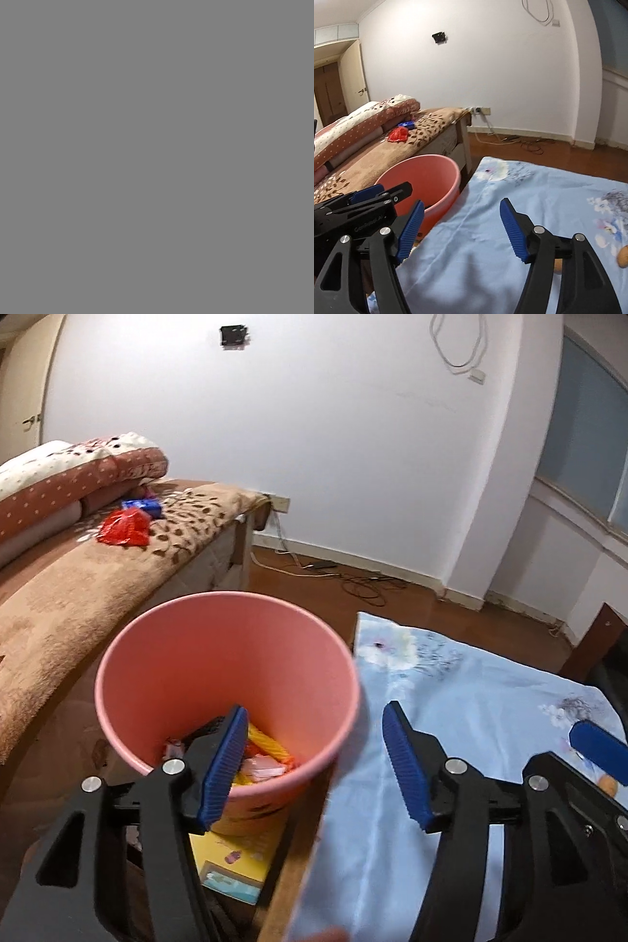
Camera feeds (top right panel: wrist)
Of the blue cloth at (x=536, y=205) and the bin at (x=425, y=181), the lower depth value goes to the blue cloth.
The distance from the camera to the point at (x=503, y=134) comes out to 67 inches.
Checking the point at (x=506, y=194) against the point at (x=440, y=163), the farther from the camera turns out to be the point at (x=440, y=163).
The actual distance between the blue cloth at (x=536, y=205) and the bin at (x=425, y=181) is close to 12 inches.
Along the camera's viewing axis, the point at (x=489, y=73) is 56 inches out.
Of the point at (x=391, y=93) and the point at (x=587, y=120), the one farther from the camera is the point at (x=391, y=93).
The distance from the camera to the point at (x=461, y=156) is 40 inches.
